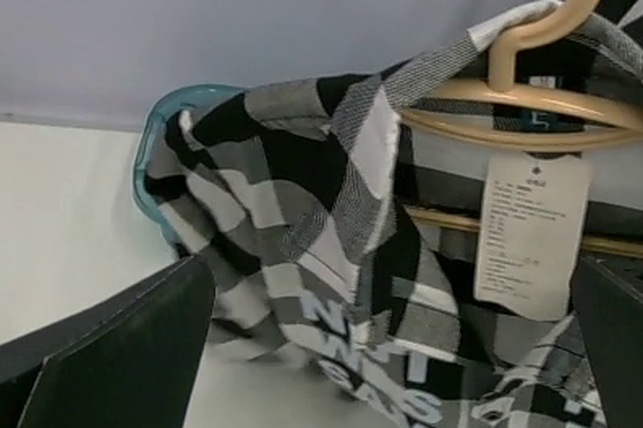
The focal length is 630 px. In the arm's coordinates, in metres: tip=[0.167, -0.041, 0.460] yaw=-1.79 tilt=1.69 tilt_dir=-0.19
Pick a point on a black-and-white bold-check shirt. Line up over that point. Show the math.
Black-and-white bold-check shirt: at (287, 182)
Spot straight below the gripper: below the image
Offset right in the image ≈ -0.029 m
Offset up in the image ≈ 0.147 m
Image right, in the arm's axes = (cos(yaw), sin(yaw)) = (cos(-1.79), sin(-1.79)) = (-0.217, -0.976)
Image up, in the arm's axes = (-sin(yaw), cos(yaw)) = (0.976, -0.217)
Move = offset right · image right + offset up · image up = -0.029 · (-0.217, -0.976) + 0.147 · (0.976, -0.217) = (0.150, -0.004) m
New position = tip + move = (0.167, -0.041) + (0.150, -0.004) = (0.317, -0.045) m
Length of the move = √(0.150² + (-0.004)²) = 0.150 m
Already lined up (within 0.02 m)? 0.150 ≥ 0.02, so no
